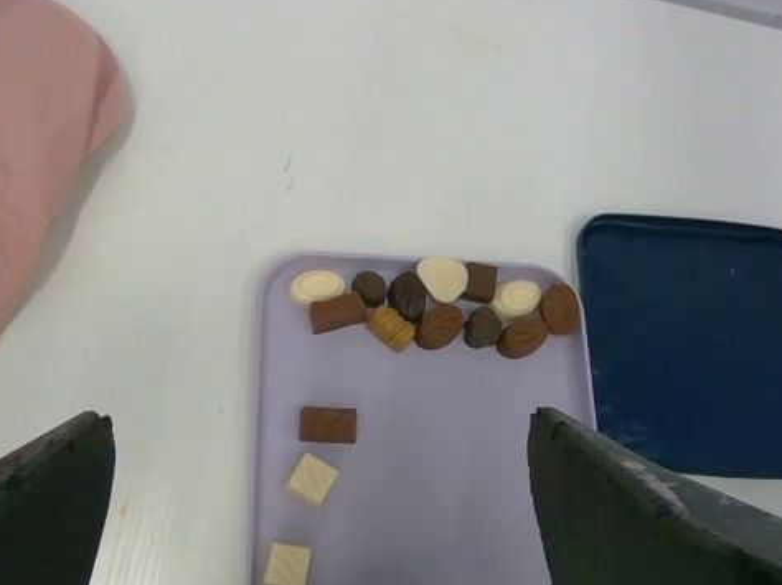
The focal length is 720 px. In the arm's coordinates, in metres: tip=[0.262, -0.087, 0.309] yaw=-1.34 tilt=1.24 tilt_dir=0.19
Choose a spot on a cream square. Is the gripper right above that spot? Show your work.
Cream square: pixel (314, 475)
Where the gripper would land: (264, 539)
Offset right in the picture ≈ 0.029 m
Offset up in the picture ≈ 0.035 m
Picture right, in the arm's axes = (cos(yaw), sin(yaw)) = (cos(-1.34), sin(-1.34)) = (0.229, -0.973)
Picture up, in the arm's axes = (-sin(yaw), cos(yaw)) = (0.973, 0.229)
Move = offset right × picture right + offset up × picture up = 0.029 × (0.229, -0.973) + 0.035 × (0.973, 0.229) = (0.041, -0.020) m
New position = tip + move = (0.262, -0.087) + (0.041, -0.020) = (0.303, -0.107) m
Length of the move = √(0.041² + (-0.020)²) = 0.046 m
Lined up (within 0.02 m)? 0.046 ≥ 0.02, so no
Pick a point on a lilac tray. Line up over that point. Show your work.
Lilac tray: pixel (426, 580)
Where the gripper would land: (264, 539)
Offset right in the picture ≈ 0.098 m
Offset up in the picture ≈ -0.024 m
Picture right, in the arm's axes = (cos(yaw), sin(yaw)) = (cos(-1.34), sin(-1.34)) = (0.229, -0.973)
Picture up, in the arm's axes = (-sin(yaw), cos(yaw)) = (0.973, 0.229)
Move = offset right × picture right + offset up × picture up = 0.098 × (0.229, -0.973) + (-0.024) × (0.973, 0.229) = (-0.001, -0.101) m
New position = tip + move = (0.262, -0.087) + (-0.001, -0.101) = (0.261, -0.188) m
Length of the move = √((-0.001)² + (-0.101)²) = 0.101 m
Lined up already (within 0.02 m)? 0.101 ≥ 0.02, so no
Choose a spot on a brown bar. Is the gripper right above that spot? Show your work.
Brown bar: pixel (324, 424)
Where the gripper would land: (264, 539)
Offset right in the picture ≈ 0.034 m
Offset up in the picture ≈ 0.068 m
Picture right, in the arm's axes = (cos(yaw), sin(yaw)) = (cos(-1.34), sin(-1.34)) = (0.229, -0.973)
Picture up, in the arm's axes = (-sin(yaw), cos(yaw)) = (0.973, 0.229)
Move = offset right × picture right + offset up × picture up = 0.034 × (0.229, -0.973) + 0.068 × (0.973, 0.229) = (0.074, -0.018) m
New position = tip + move = (0.262, -0.087) + (0.074, -0.018) = (0.336, -0.105) m
Length of the move = √(0.074² + (-0.018)²) = 0.076 m
Lined up (within 0.02 m)? 0.076 ≥ 0.02, so no
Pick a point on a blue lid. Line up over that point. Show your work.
Blue lid: pixel (721, 391)
Where the gripper would land: (264, 539)
Offset right in the picture ≈ 0.310 m
Offset up in the picture ≈ 0.097 m
Picture right, in the arm's axes = (cos(yaw), sin(yaw)) = (cos(-1.34), sin(-1.34)) = (0.229, -0.973)
Picture up, in the arm's axes = (-sin(yaw), cos(yaw)) = (0.973, 0.229)
Move = offset right × picture right + offset up × picture up = 0.310 × (0.229, -0.973) + 0.097 × (0.973, 0.229) = (0.165, -0.279) m
New position = tip + move = (0.262, -0.087) + (0.165, -0.279) = (0.427, -0.366) m
Length of the move = √(0.165² + (-0.279)²) = 0.324 m
Lined up already (within 0.02 m)? 0.324 ≥ 0.02, so no
